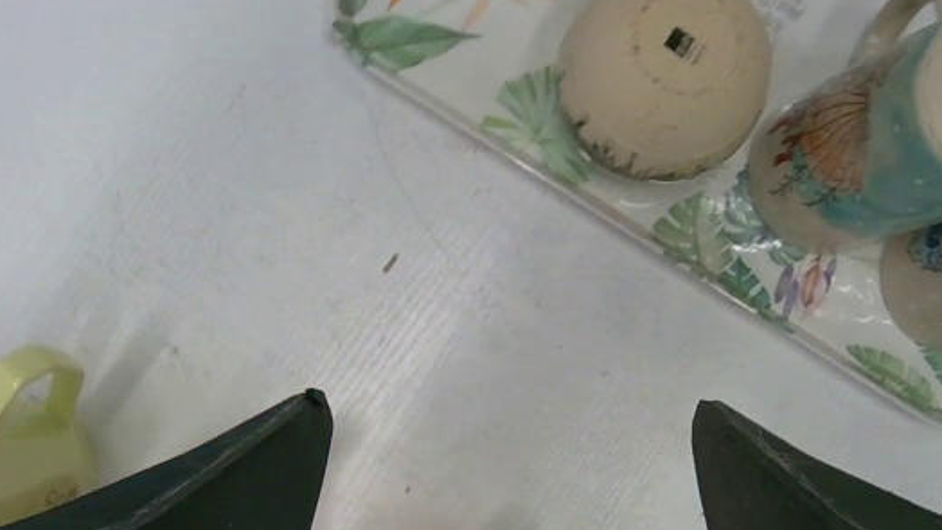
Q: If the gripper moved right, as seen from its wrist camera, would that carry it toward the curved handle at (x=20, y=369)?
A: No
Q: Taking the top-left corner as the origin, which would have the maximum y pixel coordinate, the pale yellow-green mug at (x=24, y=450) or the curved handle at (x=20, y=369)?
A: The pale yellow-green mug
